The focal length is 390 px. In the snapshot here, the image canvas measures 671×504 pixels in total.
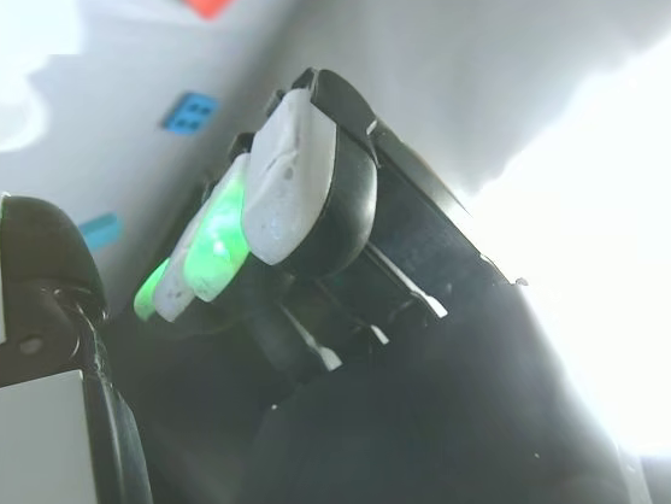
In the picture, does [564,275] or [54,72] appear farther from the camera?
[564,275]

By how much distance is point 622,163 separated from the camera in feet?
1.42

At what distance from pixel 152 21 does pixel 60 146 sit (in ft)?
0.40

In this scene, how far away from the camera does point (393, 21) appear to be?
43.9 centimetres

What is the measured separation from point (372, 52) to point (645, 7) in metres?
0.27

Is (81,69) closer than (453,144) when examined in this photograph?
Yes

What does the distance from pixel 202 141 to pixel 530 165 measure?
1.231ft

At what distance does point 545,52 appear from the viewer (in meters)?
0.41

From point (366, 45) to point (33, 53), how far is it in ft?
1.04

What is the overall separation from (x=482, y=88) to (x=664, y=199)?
24.1 centimetres

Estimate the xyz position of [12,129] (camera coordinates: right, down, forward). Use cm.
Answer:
(-21.8, -8.2, 28.2)

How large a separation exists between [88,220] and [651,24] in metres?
0.59

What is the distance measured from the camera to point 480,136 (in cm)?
46.2

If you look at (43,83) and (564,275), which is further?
(564,275)

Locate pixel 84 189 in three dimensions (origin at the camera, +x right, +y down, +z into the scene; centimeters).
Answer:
(-23.5, -5.7, 39.0)

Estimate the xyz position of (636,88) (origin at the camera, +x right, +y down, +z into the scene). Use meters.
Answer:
(0.308, -0.167, 0.401)

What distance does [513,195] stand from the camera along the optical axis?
1.570 feet

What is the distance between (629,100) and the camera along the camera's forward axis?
407 millimetres

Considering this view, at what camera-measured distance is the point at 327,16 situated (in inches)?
16.99

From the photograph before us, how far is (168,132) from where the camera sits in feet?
1.32

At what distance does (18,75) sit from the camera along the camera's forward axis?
253 mm
